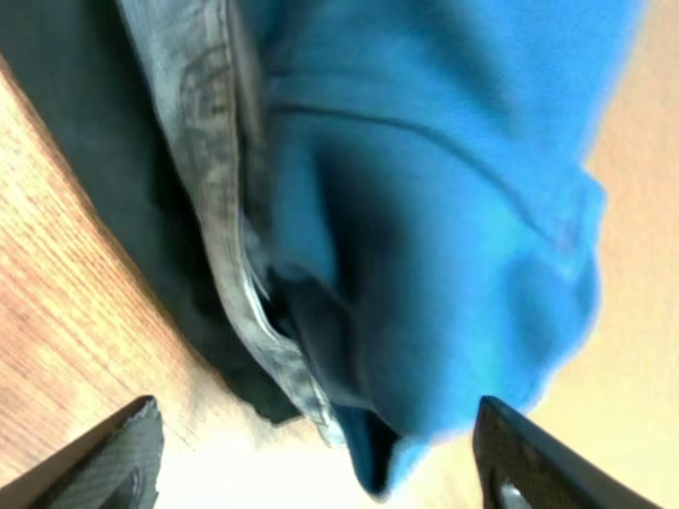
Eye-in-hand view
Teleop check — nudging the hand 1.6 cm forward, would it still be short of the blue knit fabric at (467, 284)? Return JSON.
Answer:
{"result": true}
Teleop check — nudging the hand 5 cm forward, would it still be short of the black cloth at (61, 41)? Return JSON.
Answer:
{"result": true}
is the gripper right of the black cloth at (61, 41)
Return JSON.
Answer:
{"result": true}
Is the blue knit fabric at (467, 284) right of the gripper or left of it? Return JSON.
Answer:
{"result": "right"}
